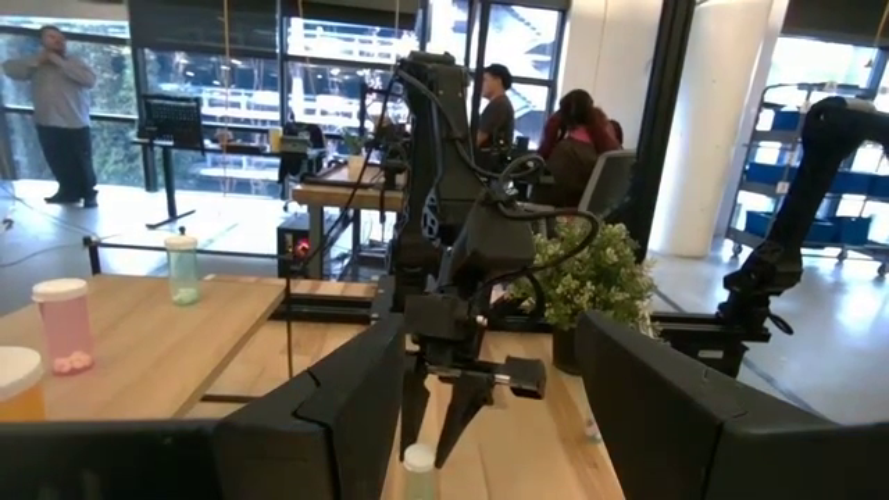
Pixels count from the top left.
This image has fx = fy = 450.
Sideways and up-down adjustment to point the claw at the white cap at pixel [20, 360] in millimetres?
left: 205 mm; down: 59 mm

What's the along-axis gap between the gripper tips and the pink bottle in millimetres?
approximately 166 mm

For the next grasp on the pink bottle, shift left or shift right?
left

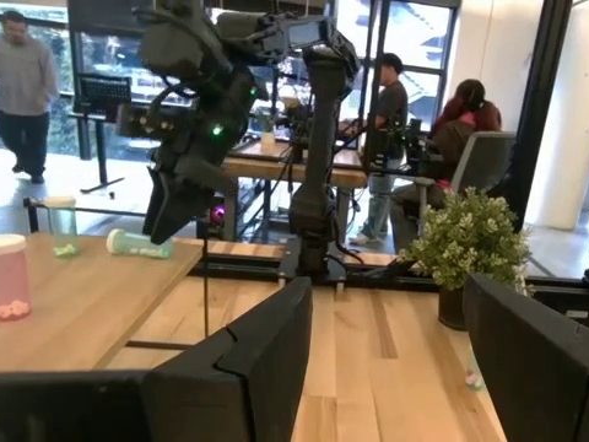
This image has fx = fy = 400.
What's the along-axis gap between the gripper tips and the pink bottle in millimetres?
approximately 166 mm

For the next grasp on the pink bottle, shift left or shift right?
left

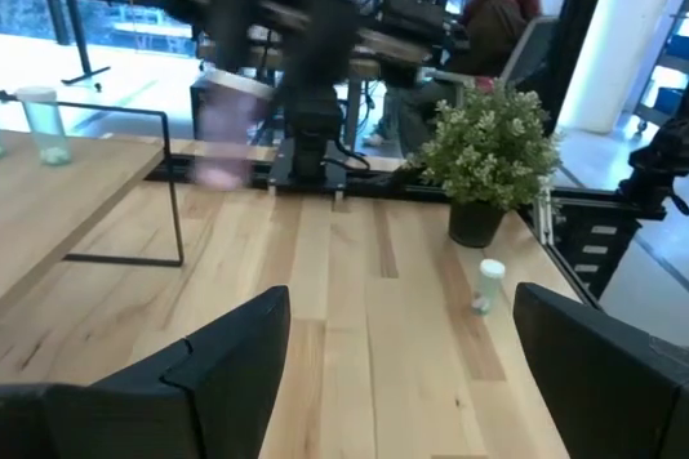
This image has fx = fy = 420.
What's the along-axis gap between the gripper tips and the white ribbed cap at pixel [29, 93] in millimetres?
approximately 248 mm

For the next grasp on the white ribbed cap at pixel [29, 93], shift left or shift right?
left

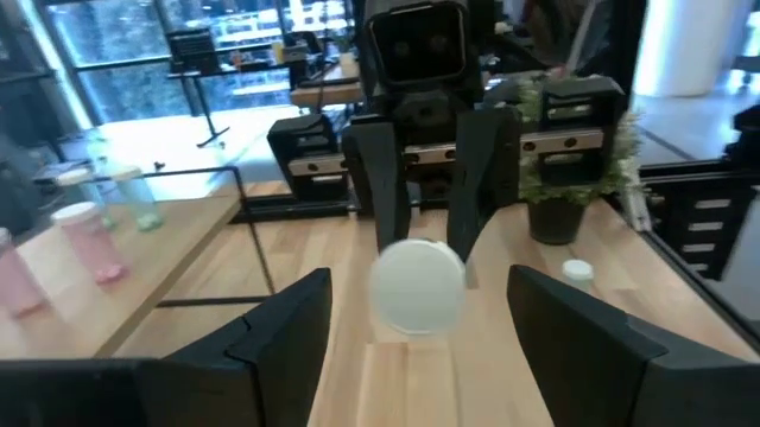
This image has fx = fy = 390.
What's the along-axis gap between the gripper tips and the pink bottle at pixel [77, 218] in millimetres?
approximately 164 mm

For the next grasp on the pink bottle at pixel [77, 218], shift left or shift right?
left

